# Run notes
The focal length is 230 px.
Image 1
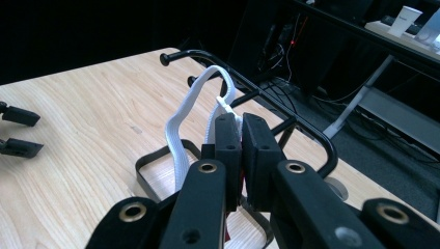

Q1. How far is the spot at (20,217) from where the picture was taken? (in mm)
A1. 267

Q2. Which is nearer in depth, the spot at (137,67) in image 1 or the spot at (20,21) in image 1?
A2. spot at (137,67) in image 1

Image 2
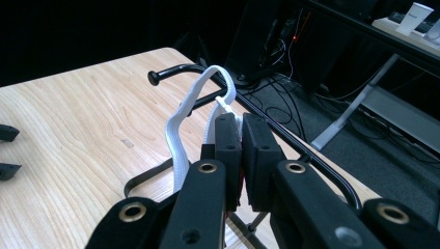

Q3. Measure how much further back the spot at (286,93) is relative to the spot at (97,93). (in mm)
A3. 1357

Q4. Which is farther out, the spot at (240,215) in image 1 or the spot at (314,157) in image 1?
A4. spot at (314,157) in image 1

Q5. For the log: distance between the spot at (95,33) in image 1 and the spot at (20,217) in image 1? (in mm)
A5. 769

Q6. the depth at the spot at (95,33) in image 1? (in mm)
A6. 845

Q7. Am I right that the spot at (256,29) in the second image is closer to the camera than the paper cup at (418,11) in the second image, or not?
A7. no

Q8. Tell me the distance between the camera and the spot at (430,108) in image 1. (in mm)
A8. 1466

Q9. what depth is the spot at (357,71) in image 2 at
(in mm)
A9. 1688

